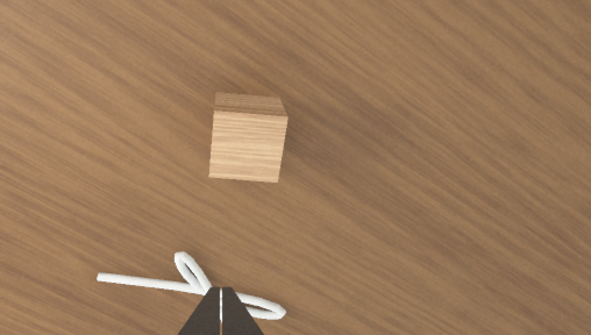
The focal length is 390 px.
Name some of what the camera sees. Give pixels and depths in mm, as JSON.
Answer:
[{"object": "block", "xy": [247, 137], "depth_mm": 202}]

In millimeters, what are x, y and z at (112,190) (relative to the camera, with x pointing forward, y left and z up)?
(241, 121, -15)

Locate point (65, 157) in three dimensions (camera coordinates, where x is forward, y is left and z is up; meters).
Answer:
(0.227, 0.146, 0.006)

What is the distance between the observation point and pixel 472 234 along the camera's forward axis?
298mm

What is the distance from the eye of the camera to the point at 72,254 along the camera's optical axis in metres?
0.257

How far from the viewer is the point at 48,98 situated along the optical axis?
0.688ft

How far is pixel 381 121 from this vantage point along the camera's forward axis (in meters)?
0.251

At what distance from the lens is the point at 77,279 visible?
0.875 ft

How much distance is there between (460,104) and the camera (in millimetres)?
254

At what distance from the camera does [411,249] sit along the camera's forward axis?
0.296 m

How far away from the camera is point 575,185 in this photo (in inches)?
11.48
